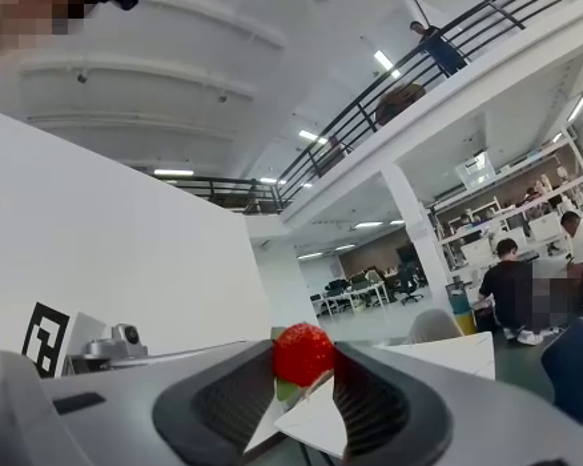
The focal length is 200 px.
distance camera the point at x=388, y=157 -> 250.4 centimetres
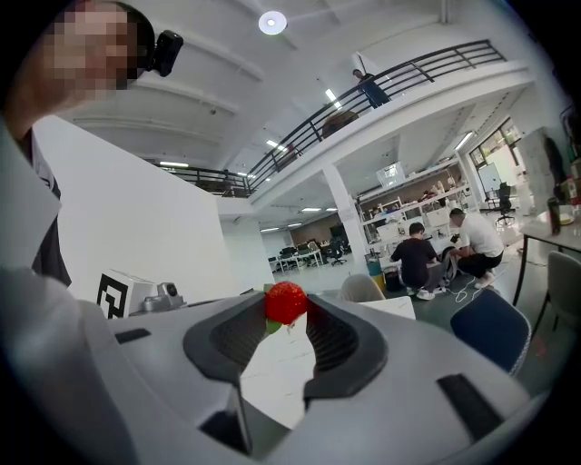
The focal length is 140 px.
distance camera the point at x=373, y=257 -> 200.8 centimetres
